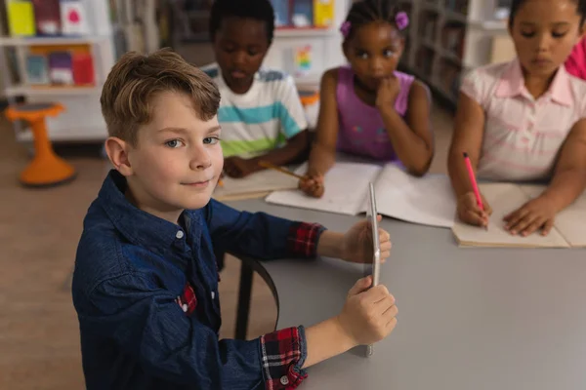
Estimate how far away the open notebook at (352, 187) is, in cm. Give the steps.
Endpoints: (267, 196), (454, 221)
Real span ≈ 39.4 cm
Span in pixels = √((454 - 267)² + (221 - 196)²) = 189 px
Focal length ≈ 560 px
Distance = focal length · real span / span in pixels = 560 · 39.4 / 189 = 116.7 cm
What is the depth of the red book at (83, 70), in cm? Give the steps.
Endpoints: (82, 51), (85, 85)
Real span ≈ 20.3 cm
Span in pixels = √((85 - 82)² + (85 - 51)²) = 34 px
Distance = focal length · real span / span in pixels = 560 · 20.3 / 34 = 334.4 cm
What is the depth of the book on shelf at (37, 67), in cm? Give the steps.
Endpoints: (37, 54), (37, 84)
Real span ≈ 18.1 cm
Span in pixels = 84 - 54 = 30 px
Distance = focal length · real span / span in pixels = 560 · 18.1 / 30 = 337.9 cm
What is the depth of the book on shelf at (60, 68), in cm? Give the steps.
Endpoints: (60, 51), (60, 85)
Real span ≈ 19.9 cm
Span in pixels = 85 - 51 = 34 px
Distance = focal length · real span / span in pixels = 560 · 19.9 / 34 = 327.8 cm
